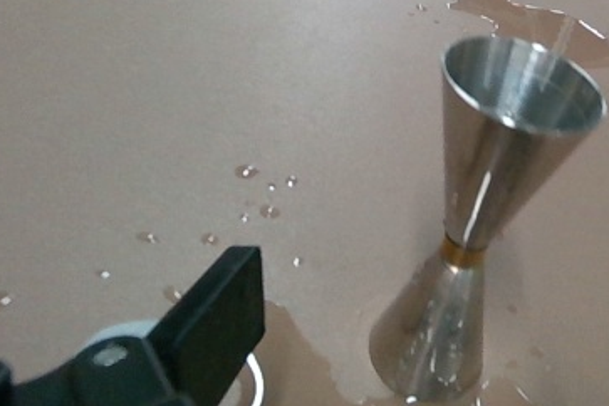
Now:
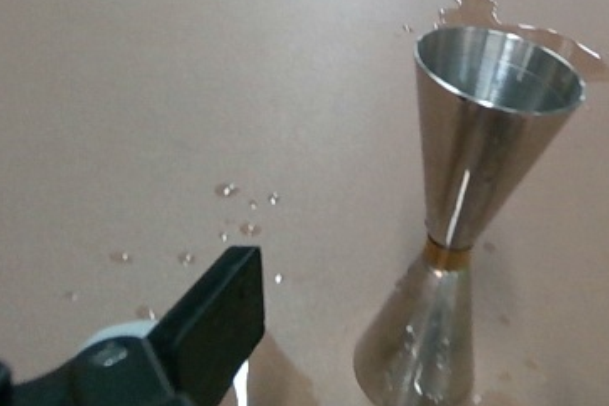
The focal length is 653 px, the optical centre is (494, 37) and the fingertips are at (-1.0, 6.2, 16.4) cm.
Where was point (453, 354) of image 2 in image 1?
[466, 345]
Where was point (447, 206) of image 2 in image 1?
[465, 209]
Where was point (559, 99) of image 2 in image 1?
[580, 114]
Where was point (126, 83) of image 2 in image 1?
[147, 58]
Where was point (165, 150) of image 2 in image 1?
[186, 129]
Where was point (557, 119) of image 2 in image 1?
[578, 137]
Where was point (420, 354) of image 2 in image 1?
[433, 344]
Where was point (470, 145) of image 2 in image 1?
[491, 155]
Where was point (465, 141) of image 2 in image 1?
[486, 151]
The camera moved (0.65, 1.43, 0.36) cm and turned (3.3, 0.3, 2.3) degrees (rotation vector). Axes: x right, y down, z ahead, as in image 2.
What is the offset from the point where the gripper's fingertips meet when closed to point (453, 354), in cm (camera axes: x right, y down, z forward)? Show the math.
Same point in image 1: (466, 345)
Lens distortion: small
Corrected for the turn = (466, 345) rotated by (-3.3, -0.3, -2.3) degrees = (475, 393)
Disparity in y = 393 − 354 = 39 px
Pixels from centre = 393 − 37 = 356 px
Depth = (focal length × move down − pixels from centre × move ahead) ÷ disparity = (653 × 1.43 − 356 × 0.36) ÷ 39 = (933.79 − 128.16) ÷ 39 = 805.63 ÷ 39 = 20.7 cm
Right of the camera ≈ -1.3 cm
Down from the camera ≈ 10.2 cm
From the fingertips = (right, down, depth) − fingertips = (-1.3, 10.2, 20.7) − (-1.0, 6.2, 16.4) = (-0.3, 4.0, 4.3) cm
Between the fingers? no
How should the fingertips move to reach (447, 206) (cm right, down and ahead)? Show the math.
Same point in image 1: (465, 209)
Lens distortion: small
Corrected for the turn = (465, 209) rotated by (-3.3, -0.3, -2.3) degrees = (469, 251)
Disparity in y = 251 − 206 = 45 px
Pixels from centre = 251 − 37 = 214 px
Depth = (focal length × move down − pixels from centre × move ahead) ÷ disparity = (653 × 1.43 − 214 × 0.36) ÷ 45 = (933.79 − 77.04) ÷ 45 = 856.75 ÷ 45 = 19.0 cm
Right of the camera = (x − centre x) × depth ÷ focal length = (447 − 494) × 19.0 ÷ 653 = -1.4 cm
Down from the camera = (y − centre y) × depth ÷ focal length = (206 − 37) × 19.0 ÷ 653 = 4.9 cm
From the fingertips = (right, down, depth) − fingertips = (-1.4, 4.9, 19.0) − (-1.0, 6.2, 16.4) = (-0.4, -1.3, 2.6) cm
Between the fingers? no
